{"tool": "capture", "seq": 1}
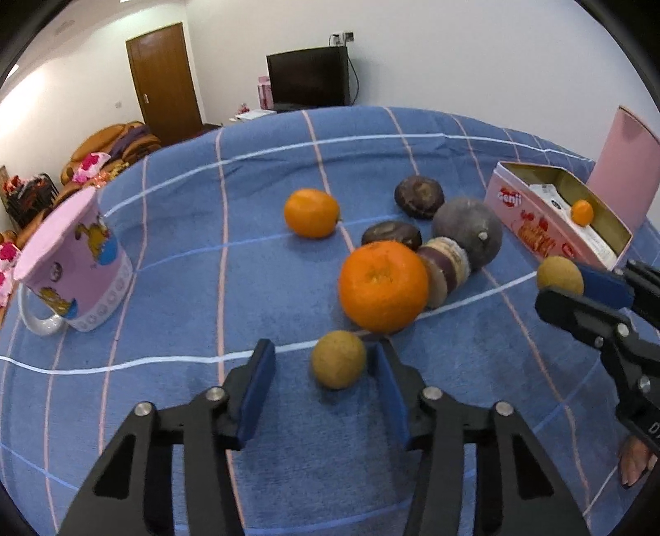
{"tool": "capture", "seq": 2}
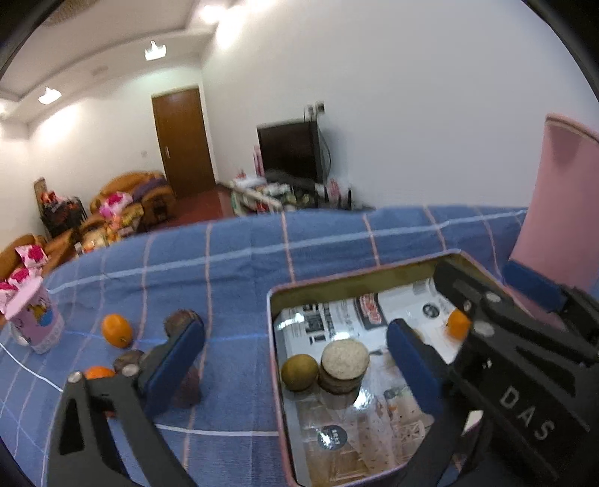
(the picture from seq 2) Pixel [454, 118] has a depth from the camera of 660 mm.
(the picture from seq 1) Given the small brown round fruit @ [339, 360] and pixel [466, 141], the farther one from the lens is pixel [466, 141].
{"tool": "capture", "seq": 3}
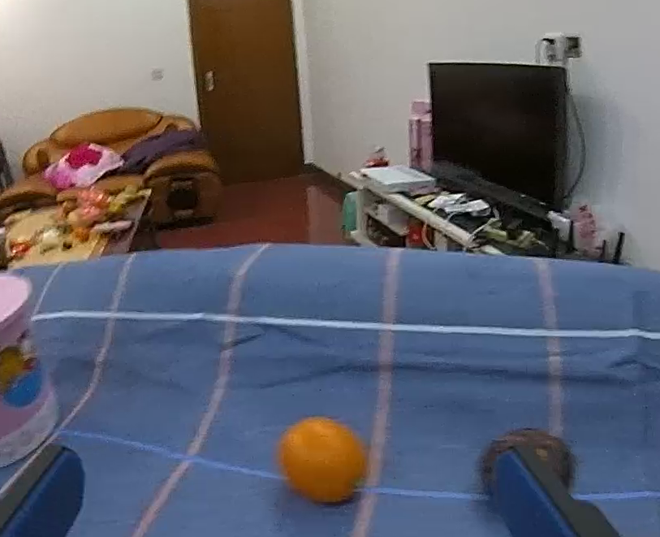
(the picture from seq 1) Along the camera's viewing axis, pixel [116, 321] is 142 mm out.
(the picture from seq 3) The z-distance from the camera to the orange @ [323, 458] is 197 mm.
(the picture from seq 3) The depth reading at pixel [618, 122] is 1256 mm.
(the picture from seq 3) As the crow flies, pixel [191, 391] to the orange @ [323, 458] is 105 mm.
